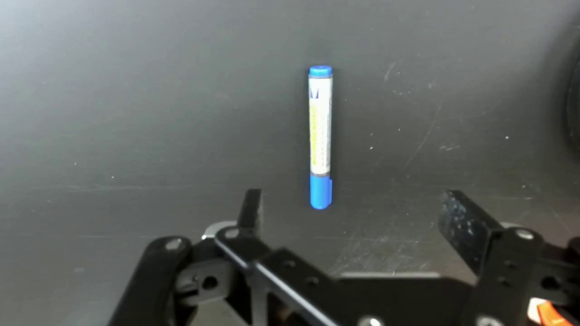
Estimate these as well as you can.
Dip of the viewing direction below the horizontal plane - 64 degrees
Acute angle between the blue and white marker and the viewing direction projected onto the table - 1 degree
